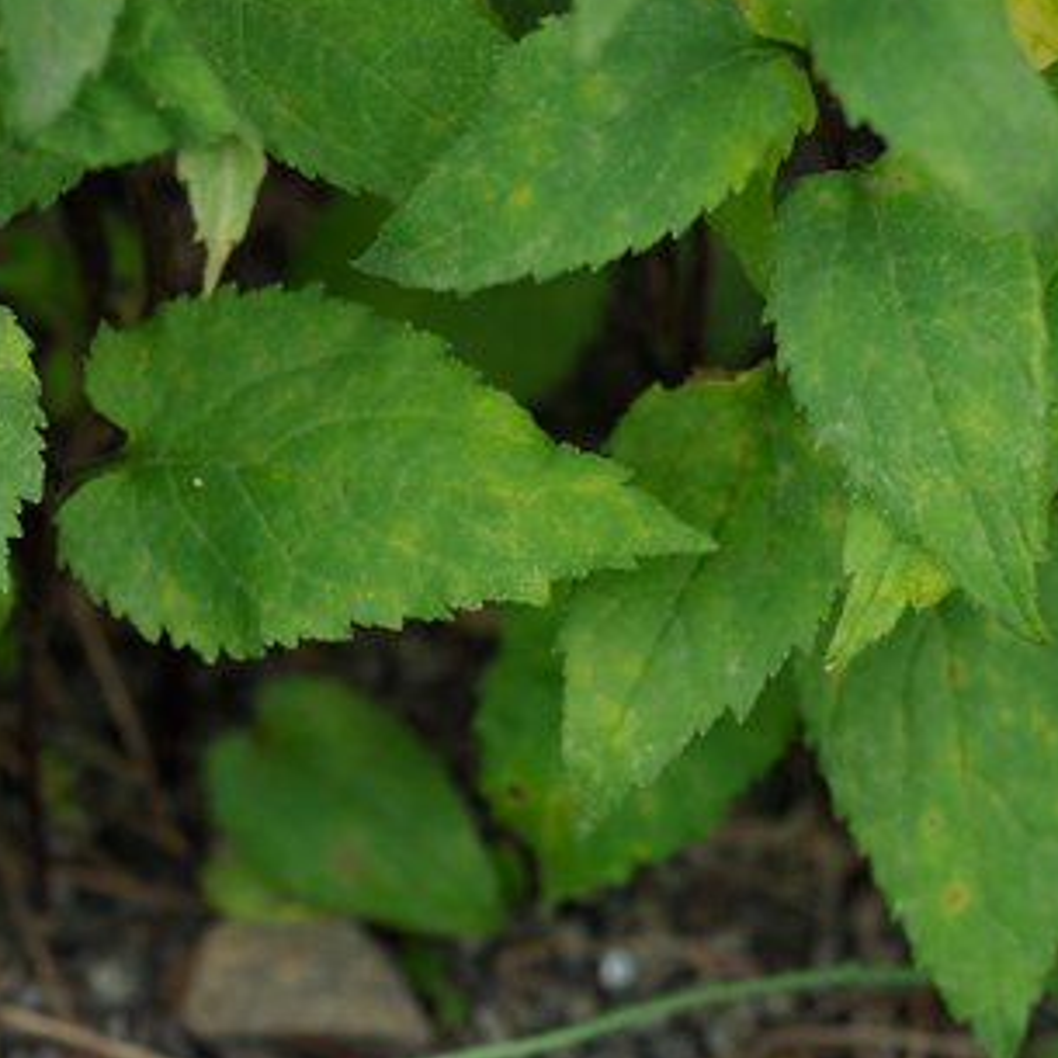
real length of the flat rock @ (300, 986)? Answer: 1.6 inches
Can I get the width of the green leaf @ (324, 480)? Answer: 1.7 inches
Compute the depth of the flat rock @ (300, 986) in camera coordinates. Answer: 16.9 inches
